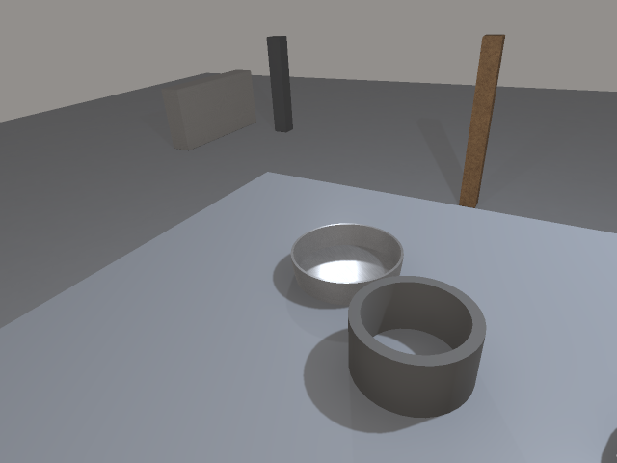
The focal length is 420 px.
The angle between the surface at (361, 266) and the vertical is 90 deg.
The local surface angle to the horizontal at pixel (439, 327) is 90 deg.
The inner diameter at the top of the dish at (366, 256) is 10.5 cm.
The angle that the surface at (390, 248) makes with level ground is 83 deg.
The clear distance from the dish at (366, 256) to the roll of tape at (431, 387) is 2.7 cm.
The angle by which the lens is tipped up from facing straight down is 61 deg.
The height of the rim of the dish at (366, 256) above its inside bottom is 2.5 cm.
